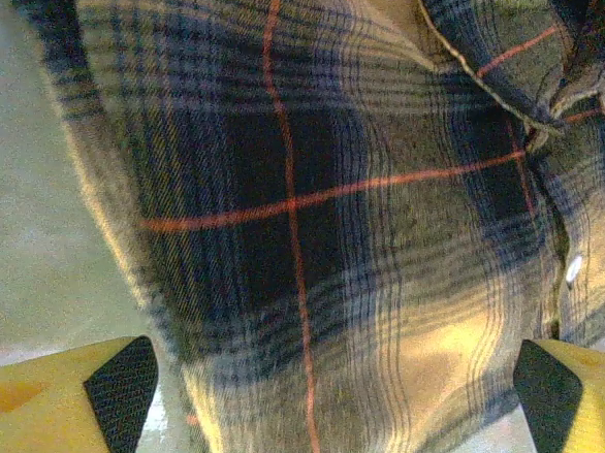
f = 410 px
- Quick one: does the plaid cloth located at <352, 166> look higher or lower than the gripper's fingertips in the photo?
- higher
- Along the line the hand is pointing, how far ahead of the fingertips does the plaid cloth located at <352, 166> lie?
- approx. 3 cm
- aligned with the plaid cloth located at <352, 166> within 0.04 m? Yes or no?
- yes
